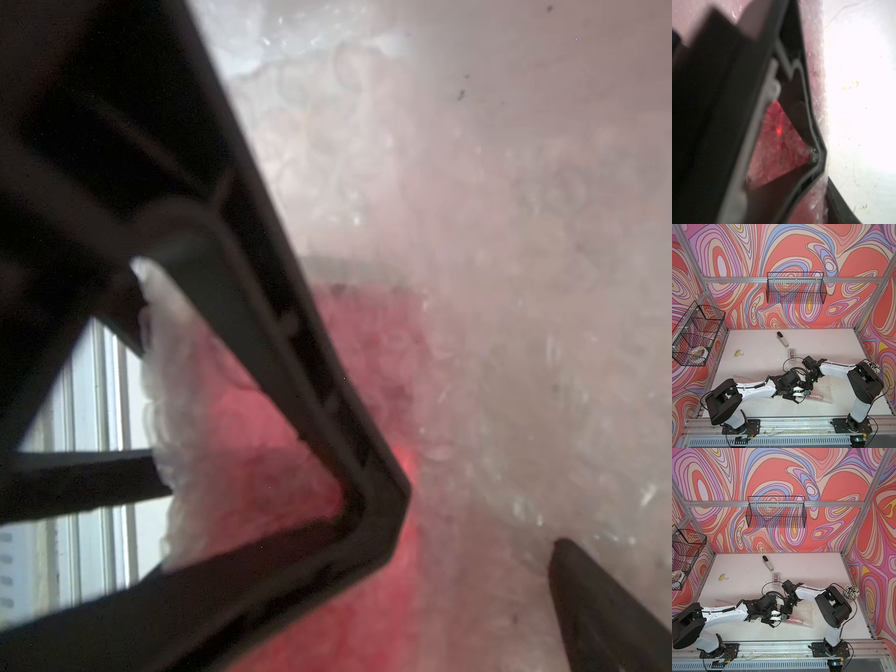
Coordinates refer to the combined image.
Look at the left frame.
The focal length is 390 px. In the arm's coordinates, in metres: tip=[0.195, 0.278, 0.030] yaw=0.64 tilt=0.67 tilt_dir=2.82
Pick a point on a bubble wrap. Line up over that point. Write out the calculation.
Bubble wrap: at (623, 356)
Where the gripper would land: (418, 528)
Gap right in the picture ≈ 0.054 m
Gap up in the picture ≈ 0.048 m
Picture right, in the arm's axes = (cos(yaw), sin(yaw)) = (cos(0.64), sin(0.64)) = (0.802, 0.597)
Picture up, in the arm's axes = (-sin(yaw), cos(yaw)) = (-0.597, 0.802)
Move = gap right × picture right + gap up × picture up = 0.054 × (0.802, 0.597) + 0.048 × (-0.597, 0.802) = (0.015, 0.071) m
New position = tip + move = (0.195, 0.278) + (0.015, 0.071) = (0.210, 0.349) m
Length of the move = √(0.015² + 0.071²) = 0.073 m
Already lined up (within 0.02 m)? 0.073 ≥ 0.02, so no
